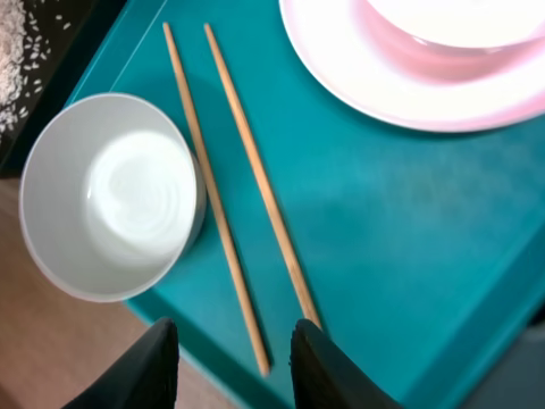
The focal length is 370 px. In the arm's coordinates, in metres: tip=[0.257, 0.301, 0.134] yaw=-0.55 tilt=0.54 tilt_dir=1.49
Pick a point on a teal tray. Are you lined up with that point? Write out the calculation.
Teal tray: pixel (444, 222)
Going straight down, the gripper lands at: (290, 271)
Offset right in the picture ≈ 0.085 m
Offset up in the picture ≈ 0.031 m
Picture right, in the arm's axes = (cos(yaw), sin(yaw)) = (cos(-0.55), sin(-0.55)) = (0.853, -0.523)
Picture up, in the arm's axes = (-sin(yaw), cos(yaw)) = (0.523, 0.853)
Move = offset right × picture right + offset up × picture up = 0.085 × (0.853, -0.523) + 0.031 × (0.523, 0.853) = (0.089, -0.018) m
Goal = tip + move = (0.257, 0.301) + (0.089, -0.018) = (0.346, 0.283) m
Length of the move = √(0.089² + (-0.018)²) = 0.091 m
Lined up (within 0.02 m)? 0.091 ≥ 0.02, so no
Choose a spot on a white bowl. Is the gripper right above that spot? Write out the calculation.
White bowl: pixel (114, 198)
Going straight down, the gripper lands at: (290, 271)
Offset right in the picture ≈ -0.124 m
Offset up in the picture ≈ 0.046 m
Picture right, in the arm's axes = (cos(yaw), sin(yaw)) = (cos(-0.55), sin(-0.55)) = (0.853, -0.523)
Picture up, in the arm's axes = (-sin(yaw), cos(yaw)) = (0.523, 0.853)
Move = offset right × picture right + offset up × picture up = -0.124 × (0.853, -0.523) + 0.046 × (0.523, 0.853) = (-0.082, 0.104) m
Goal = tip + move = (0.257, 0.301) + (-0.082, 0.104) = (0.175, 0.405) m
Length of the move = √((-0.082)² + 0.104²) = 0.132 m
Lined up (within 0.02 m)? 0.132 ≥ 0.02, so no
